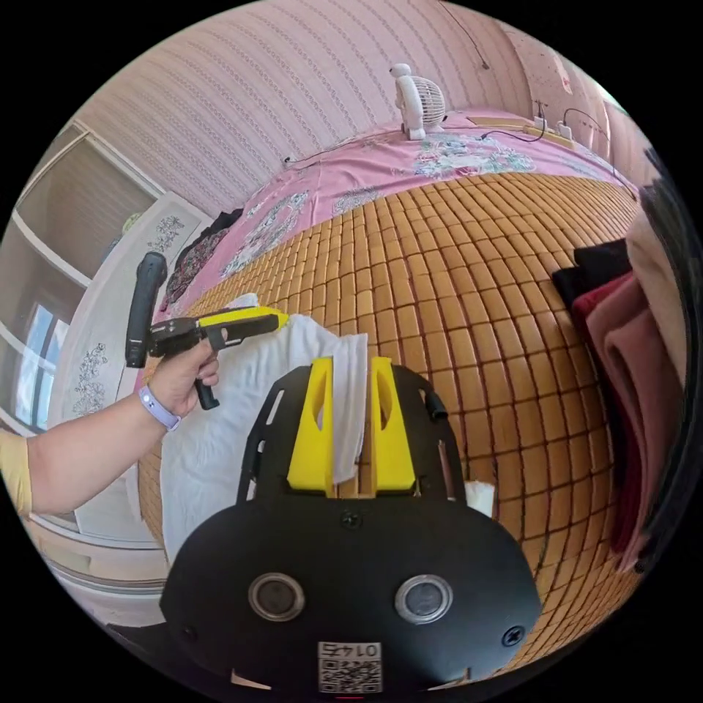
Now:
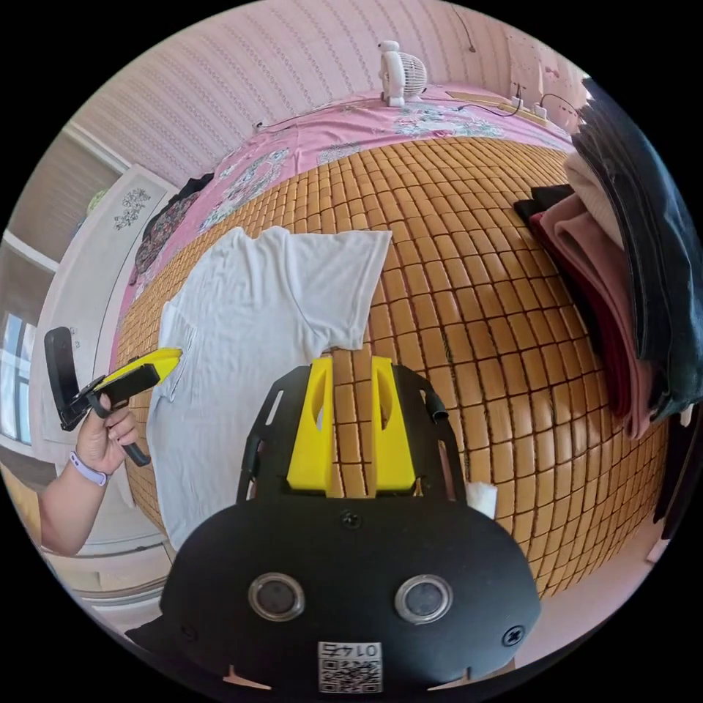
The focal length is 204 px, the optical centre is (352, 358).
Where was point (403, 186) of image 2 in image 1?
[418, 251]
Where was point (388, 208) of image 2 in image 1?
[398, 285]
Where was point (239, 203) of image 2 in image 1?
[257, 253]
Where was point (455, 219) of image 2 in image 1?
[478, 303]
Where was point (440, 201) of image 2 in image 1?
[461, 274]
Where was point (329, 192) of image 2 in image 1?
[338, 256]
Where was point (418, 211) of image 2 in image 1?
[433, 290]
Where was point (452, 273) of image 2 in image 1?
[464, 389]
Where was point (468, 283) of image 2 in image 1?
[481, 403]
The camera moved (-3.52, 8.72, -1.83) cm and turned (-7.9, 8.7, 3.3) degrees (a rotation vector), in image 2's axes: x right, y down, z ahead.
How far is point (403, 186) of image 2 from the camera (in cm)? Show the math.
Match in image 1: (418, 251)
Lens distortion: too large to triangulate
Depth ≈ 23.8 cm
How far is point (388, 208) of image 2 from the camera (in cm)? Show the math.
Match in image 1: (398, 285)
Lens distortion: too large to triangulate
Depth ≈ 23.4 cm
